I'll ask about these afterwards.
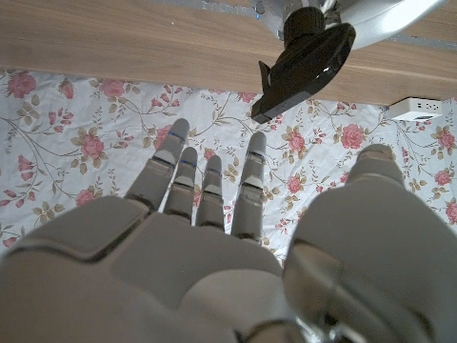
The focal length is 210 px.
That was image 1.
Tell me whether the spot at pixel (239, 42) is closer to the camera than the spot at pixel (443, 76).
yep
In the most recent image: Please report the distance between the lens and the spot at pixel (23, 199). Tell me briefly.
0.523 m from the camera.
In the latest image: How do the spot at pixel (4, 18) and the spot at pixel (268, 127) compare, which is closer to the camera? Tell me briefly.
The spot at pixel (4, 18) is closer to the camera.
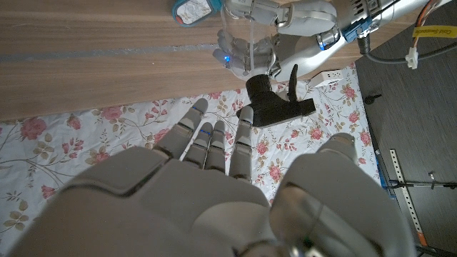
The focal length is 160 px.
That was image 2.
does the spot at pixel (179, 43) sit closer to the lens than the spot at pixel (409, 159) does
yep
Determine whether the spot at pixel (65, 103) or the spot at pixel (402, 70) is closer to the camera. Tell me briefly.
The spot at pixel (65, 103) is in front.
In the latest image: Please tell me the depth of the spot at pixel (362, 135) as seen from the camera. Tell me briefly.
Looks like 0.871 m.
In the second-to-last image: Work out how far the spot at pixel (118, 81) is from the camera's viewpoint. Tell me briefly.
That's 0.588 m.
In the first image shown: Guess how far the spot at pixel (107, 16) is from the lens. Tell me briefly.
I'd say 0.385 m.
